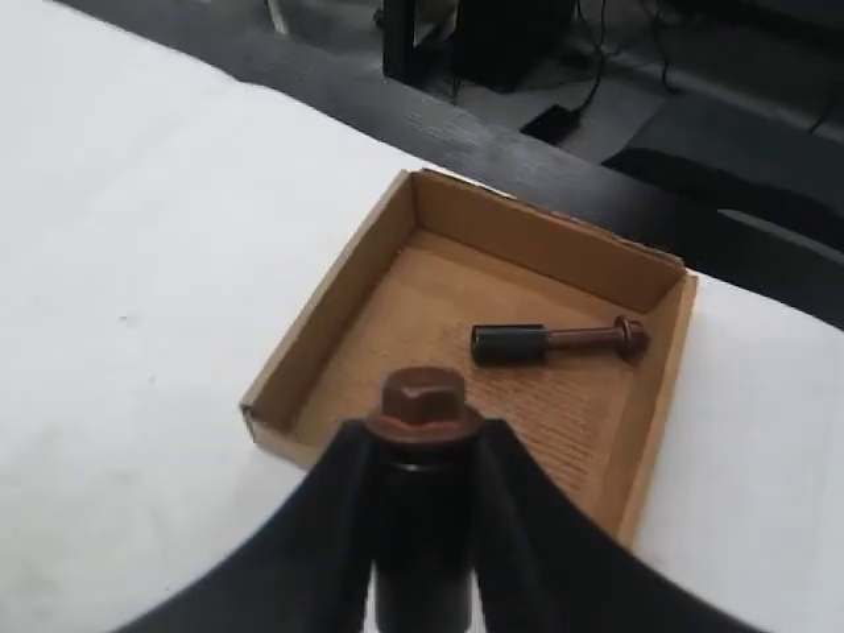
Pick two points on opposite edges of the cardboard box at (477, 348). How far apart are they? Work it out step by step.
Actual size ≈ 15.6 cm
Edge pixels: (309, 302), (669, 401)
Size in pixels = √((669 − 309)² + (401 − 302)²) = 373 px
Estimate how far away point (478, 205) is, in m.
0.336
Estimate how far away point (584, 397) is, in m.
0.304
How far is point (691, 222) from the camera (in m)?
0.381
